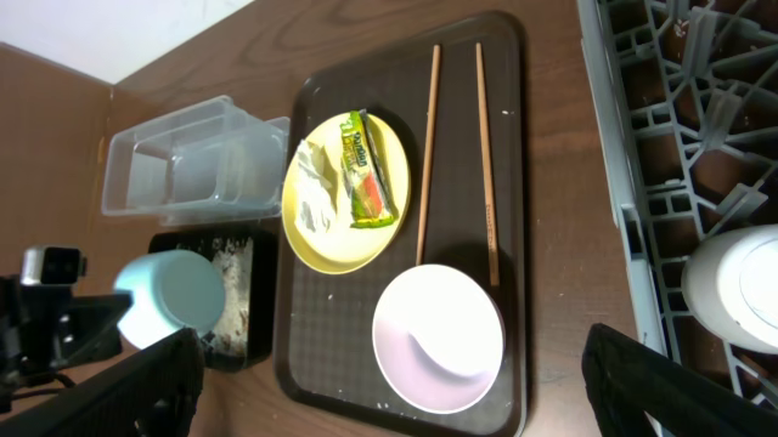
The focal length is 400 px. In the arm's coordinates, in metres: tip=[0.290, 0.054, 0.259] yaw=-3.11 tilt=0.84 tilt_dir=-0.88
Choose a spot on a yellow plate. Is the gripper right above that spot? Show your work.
Yellow plate: pixel (338, 250)
Spot straight below the gripper: (577, 318)
Offset right in the picture ≈ -0.245 m
Offset up in the picture ≈ 0.069 m
Picture right, in the arm's axes = (cos(yaw), sin(yaw)) = (cos(-3.11), sin(-3.11)) = (-1.000, -0.032)
Picture up, in the arm's axes = (-sin(yaw), cos(yaw)) = (0.032, -1.000)
Move = offset right × picture right + offset up × picture up = -0.245 × (-1.000, -0.032) + 0.069 × (0.032, -1.000) = (0.247, -0.061) m
Goal = tip + move = (0.290, 0.054) + (0.247, -0.061) = (0.537, -0.007) m
Length of the move = √(0.247² + (-0.061)²) = 0.254 m
Lined up (within 0.02 m)? 0.254 ≥ 0.02, so no
